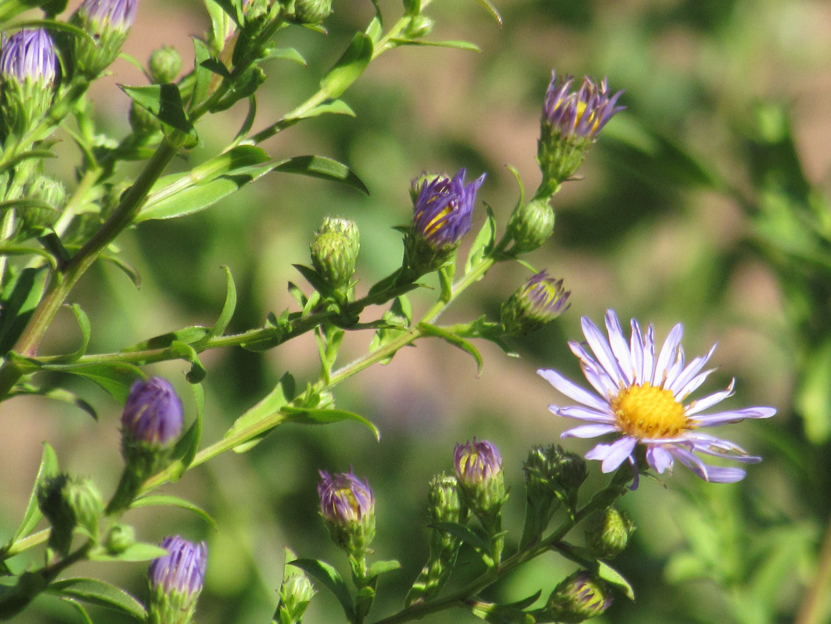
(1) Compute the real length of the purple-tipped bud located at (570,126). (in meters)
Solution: 0.015
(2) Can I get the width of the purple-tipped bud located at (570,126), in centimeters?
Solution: 0.7
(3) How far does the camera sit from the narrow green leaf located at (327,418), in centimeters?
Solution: 14.1
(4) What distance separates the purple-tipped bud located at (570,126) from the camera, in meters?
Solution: 0.162
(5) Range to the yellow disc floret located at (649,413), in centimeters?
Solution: 14.9
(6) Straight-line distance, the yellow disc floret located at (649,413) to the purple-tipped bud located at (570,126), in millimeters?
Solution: 37
